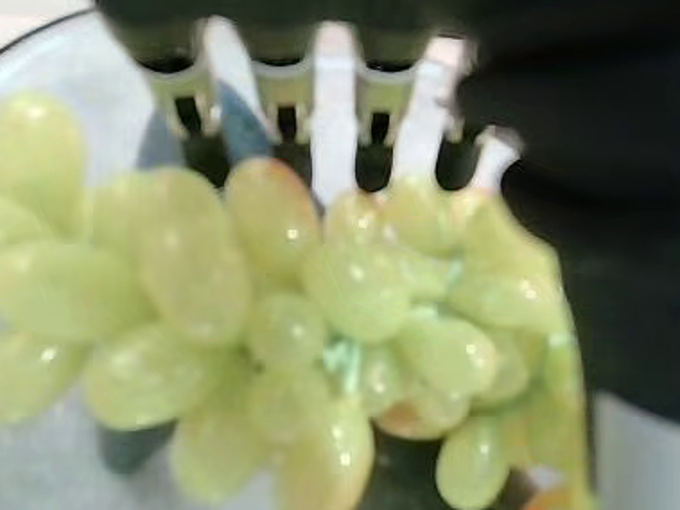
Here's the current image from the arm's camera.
- the point at column 207, row 212 z distance from camera (inches): 4.0
- estimated depth of the point at column 354, row 282 (inches): 4.0
- deeper of the point at column 286, row 360 and the point at column 601, row 426: point at column 286, row 360
